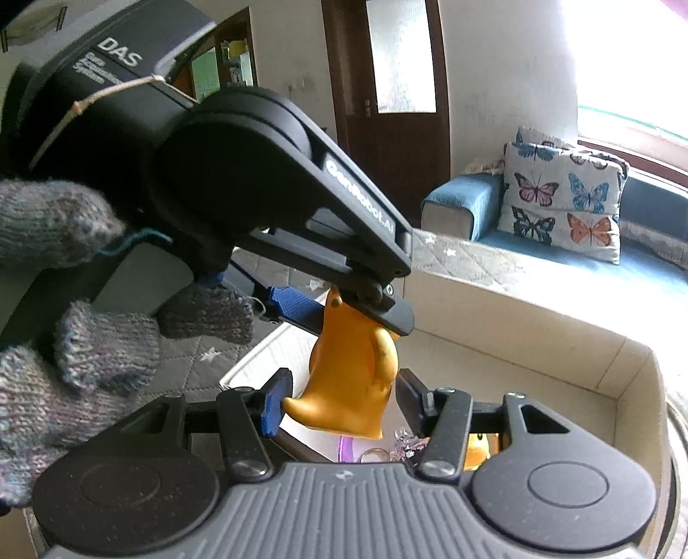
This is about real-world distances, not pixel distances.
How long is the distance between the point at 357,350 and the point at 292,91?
2576mm

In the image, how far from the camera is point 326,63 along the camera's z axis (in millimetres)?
1831

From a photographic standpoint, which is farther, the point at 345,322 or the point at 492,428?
the point at 345,322

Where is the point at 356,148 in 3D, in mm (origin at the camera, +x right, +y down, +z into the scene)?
(89, -1110, 2194)

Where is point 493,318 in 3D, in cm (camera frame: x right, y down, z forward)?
(11.9, 1.6, 23.6)

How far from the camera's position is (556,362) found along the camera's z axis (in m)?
0.214

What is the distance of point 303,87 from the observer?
2.029m

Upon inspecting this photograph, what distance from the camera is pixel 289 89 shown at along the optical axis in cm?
210.0

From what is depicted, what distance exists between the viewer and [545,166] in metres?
1.131

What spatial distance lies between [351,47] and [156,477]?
2544mm

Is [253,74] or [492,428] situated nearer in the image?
[492,428]

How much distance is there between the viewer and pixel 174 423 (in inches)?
2.68

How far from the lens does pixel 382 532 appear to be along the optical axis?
40 millimetres

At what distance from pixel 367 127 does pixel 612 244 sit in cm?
183.3

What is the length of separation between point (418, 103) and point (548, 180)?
1204 mm

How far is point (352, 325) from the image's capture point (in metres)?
0.143

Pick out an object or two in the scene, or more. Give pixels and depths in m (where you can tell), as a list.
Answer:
- shiny trinket (404, 443)
- box (538, 327): 0.215 m
- yellow duck (477, 447)
